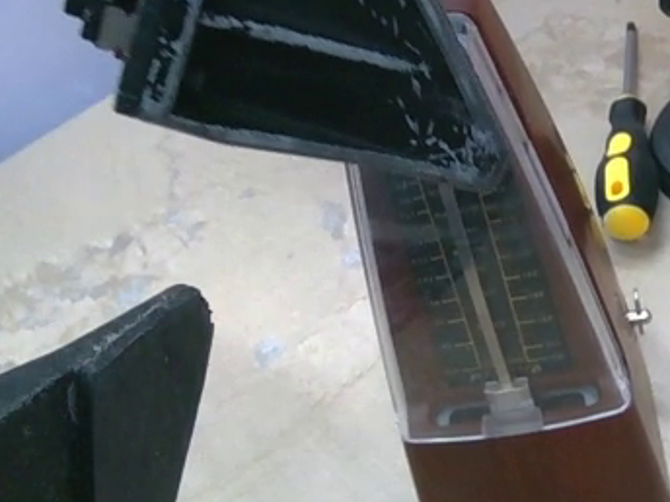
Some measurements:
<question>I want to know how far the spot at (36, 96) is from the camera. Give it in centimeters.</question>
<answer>70.6</answer>
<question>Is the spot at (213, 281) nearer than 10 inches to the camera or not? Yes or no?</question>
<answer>no</answer>
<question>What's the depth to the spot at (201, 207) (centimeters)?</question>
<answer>53.8</answer>
